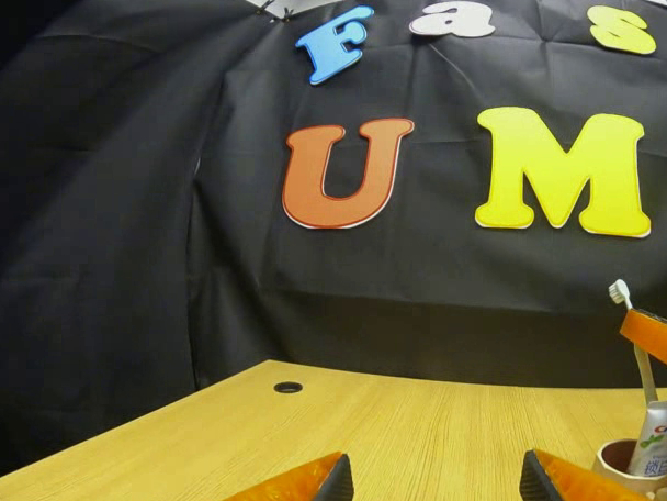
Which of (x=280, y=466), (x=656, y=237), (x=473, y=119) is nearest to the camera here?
(x=280, y=466)

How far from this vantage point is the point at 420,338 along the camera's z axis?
623 mm

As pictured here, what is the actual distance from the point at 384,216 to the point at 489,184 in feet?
0.702

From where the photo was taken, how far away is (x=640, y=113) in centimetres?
47.8

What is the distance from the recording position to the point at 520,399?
0.454 metres

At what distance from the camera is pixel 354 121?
2.442ft

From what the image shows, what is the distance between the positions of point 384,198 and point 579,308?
44.4 cm

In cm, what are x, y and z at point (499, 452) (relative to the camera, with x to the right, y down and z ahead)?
(17.6, 25.7, 30.0)

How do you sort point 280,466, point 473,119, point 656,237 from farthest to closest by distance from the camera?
point 473,119, point 656,237, point 280,466

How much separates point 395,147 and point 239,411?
0.608 metres

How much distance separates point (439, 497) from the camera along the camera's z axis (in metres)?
0.233

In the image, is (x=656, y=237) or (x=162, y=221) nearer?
(x=656, y=237)

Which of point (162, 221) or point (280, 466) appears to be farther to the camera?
point (162, 221)

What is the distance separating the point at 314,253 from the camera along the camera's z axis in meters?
0.732

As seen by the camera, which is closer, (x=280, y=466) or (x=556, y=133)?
(x=280, y=466)

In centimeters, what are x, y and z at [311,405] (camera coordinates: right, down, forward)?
(-4.5, 25.4, 47.5)

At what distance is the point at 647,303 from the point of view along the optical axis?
44.2 cm

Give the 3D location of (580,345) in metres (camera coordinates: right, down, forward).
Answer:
(0.443, 0.185, 0.496)

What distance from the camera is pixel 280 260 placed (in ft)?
2.507

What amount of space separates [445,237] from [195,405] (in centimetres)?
54.0

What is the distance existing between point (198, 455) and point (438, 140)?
2.328 ft

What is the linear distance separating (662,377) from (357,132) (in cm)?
87.9

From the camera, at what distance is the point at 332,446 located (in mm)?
349
